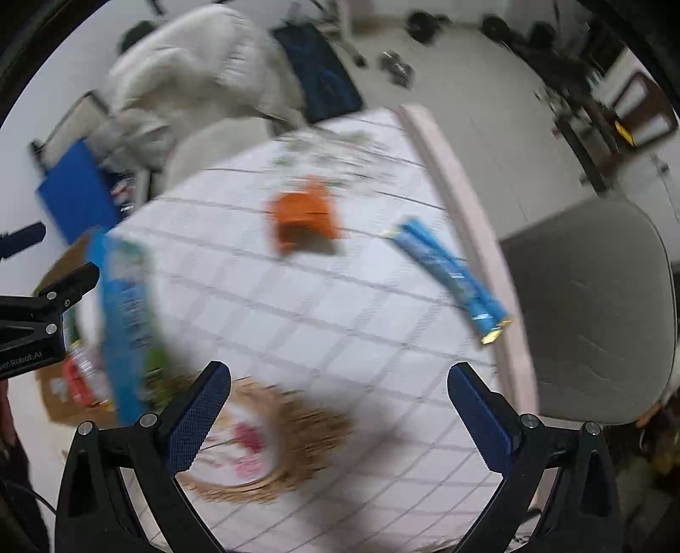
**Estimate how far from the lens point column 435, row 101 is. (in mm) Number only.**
1087

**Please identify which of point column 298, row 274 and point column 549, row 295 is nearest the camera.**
point column 298, row 274

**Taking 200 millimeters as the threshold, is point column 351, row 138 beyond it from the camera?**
yes

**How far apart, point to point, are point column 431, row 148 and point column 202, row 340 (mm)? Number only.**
395

